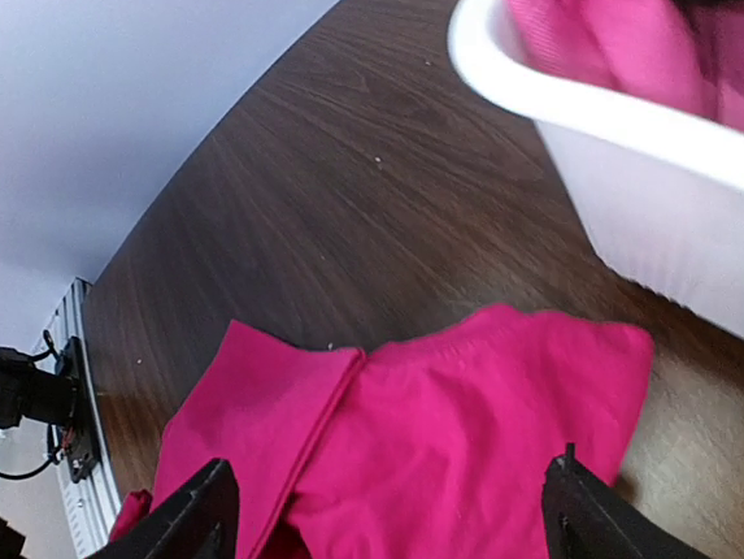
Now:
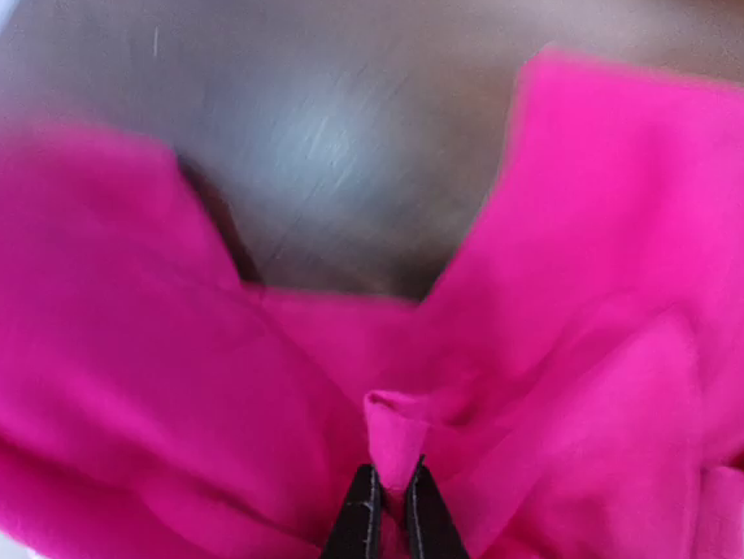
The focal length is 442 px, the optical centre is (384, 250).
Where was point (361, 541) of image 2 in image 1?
on the gripper
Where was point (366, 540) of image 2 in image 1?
on the gripper
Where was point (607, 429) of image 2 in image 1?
out of view
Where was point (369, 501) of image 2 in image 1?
on the gripper
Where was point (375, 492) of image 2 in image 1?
on the gripper
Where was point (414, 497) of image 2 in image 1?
on the gripper
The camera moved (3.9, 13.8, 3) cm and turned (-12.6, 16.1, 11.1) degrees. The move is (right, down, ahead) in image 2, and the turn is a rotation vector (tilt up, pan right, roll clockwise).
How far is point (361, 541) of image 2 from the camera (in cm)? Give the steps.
In image 1: it moves with the camera, so can't triangulate
Estimated depth ~ 6.3 cm
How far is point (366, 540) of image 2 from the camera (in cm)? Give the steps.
In image 1: it moves with the camera, so can't triangulate
Estimated depth ~ 6.3 cm
